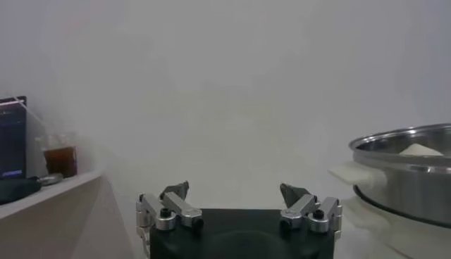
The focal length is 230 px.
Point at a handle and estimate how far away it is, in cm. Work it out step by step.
Pixel: (354, 174)
Opposite edges: (334, 168), (385, 183)
Size in the image = √((385 − 334)² + (183 − 168)²) = 53 px
Real size ≈ 7.1 cm
Depth = focal length × real size ÷ size in the image = 230 × 7.1 ÷ 53 = 30.8 cm
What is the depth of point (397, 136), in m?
0.422
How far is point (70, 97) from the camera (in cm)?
69.0
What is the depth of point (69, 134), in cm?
69.5
